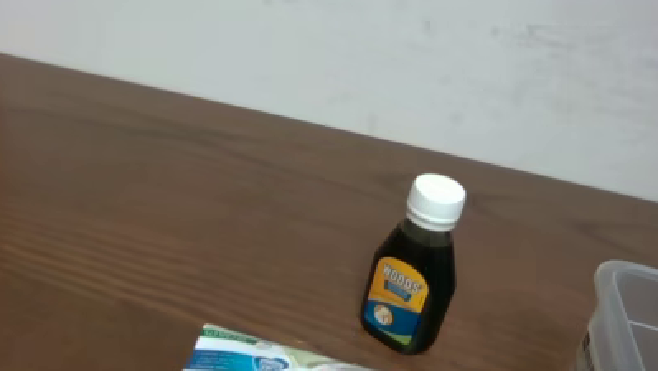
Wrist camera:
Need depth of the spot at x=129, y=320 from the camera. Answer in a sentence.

The distance from the camera to the spot at x=129, y=320 is 326 millimetres.

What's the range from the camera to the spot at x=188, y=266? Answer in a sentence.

Along the camera's viewing axis, the spot at x=188, y=266 is 379 millimetres out.

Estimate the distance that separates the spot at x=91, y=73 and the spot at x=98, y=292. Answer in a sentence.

As the crow flies, the spot at x=91, y=73 to the spot at x=98, y=292 is 412 millimetres.

